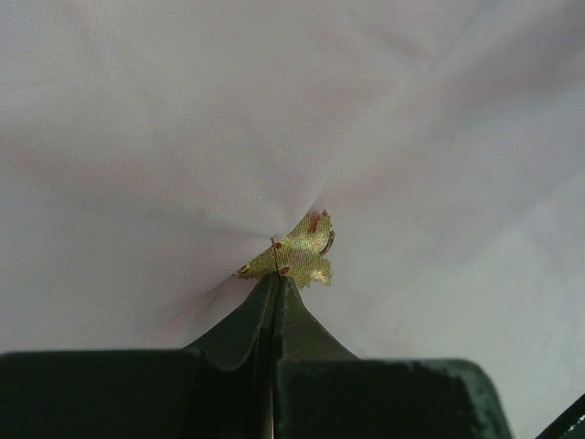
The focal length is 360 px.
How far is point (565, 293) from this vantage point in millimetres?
262

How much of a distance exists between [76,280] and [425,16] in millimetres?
189

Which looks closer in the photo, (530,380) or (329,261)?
(329,261)

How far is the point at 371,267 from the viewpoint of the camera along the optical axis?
192 mm

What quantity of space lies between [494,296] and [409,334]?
67 millimetres

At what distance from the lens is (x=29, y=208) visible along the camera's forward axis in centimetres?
13.0

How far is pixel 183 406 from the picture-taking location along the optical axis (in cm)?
3.3

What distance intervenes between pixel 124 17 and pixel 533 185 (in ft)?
0.759

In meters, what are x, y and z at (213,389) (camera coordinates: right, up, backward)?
(-0.010, -0.020, -0.043)

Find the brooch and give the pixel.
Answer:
[302, 251]

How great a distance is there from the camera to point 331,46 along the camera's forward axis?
0.149 metres

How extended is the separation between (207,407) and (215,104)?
0.121 metres

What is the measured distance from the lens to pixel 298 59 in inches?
5.72

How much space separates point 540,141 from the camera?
0.684ft

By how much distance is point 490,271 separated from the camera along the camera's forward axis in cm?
22.6

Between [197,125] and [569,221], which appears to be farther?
[569,221]

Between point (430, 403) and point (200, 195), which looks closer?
point (430, 403)

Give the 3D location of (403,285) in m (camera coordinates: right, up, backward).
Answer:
(0.060, -0.036, -0.204)
